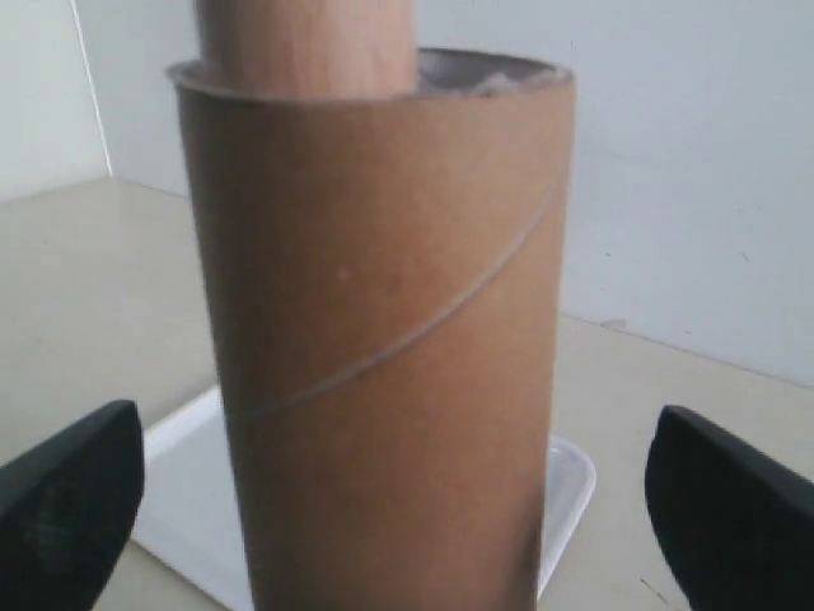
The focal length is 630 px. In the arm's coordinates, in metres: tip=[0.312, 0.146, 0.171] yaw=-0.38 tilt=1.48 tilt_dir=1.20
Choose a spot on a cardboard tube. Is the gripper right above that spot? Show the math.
Cardboard tube: at (379, 236)
Where the gripper would land: below the picture
Offset right in the picture: about 0.000 m
Offset up in the picture: about -0.032 m, ignoring height (the point only appears above the landing spot because of the viewpoint)
Picture right, in the arm's axes = (cos(yaw), sin(yaw)) = (cos(-0.38), sin(-0.38)) = (0.929, -0.371)
Picture up, in the arm's axes = (-sin(yaw), cos(yaw)) = (0.371, 0.929)
Move = offset right * picture right + offset up * picture up = 0.000 * (0.929, -0.371) + (-0.032) * (0.371, 0.929) = (-0.012, -0.030) m
New position = tip + move = (0.312, 0.146) + (-0.012, -0.030) = (0.300, 0.116) m
Distance to move = sqrt((-0.012)^2 + (-0.030)^2) = 0.032 m
Lined up (within 0.02 m)? 0.032 >= 0.02, so no
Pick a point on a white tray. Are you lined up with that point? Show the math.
White tray: at (187, 525)
Where the gripper would land: below the picture
Offset right in the picture: about -0.129 m
Offset up in the picture: about 0.166 m
Picture right, in the arm's axes = (cos(yaw), sin(yaw)) = (cos(-0.38), sin(-0.38)) = (0.929, -0.371)
Picture up, in the arm's axes = (-sin(yaw), cos(yaw)) = (0.371, 0.929)
Move = offset right * picture right + offset up * picture up = -0.129 * (0.929, -0.371) + 0.166 * (0.371, 0.929) = (-0.058, 0.202) m
New position = tip + move = (0.312, 0.146) + (-0.058, 0.202) = (0.254, 0.348) m
Distance to move = sqrt((-0.058)^2 + 0.202^2) = 0.210 m
Lined up (within 0.02 m)? 0.210 >= 0.02, so no
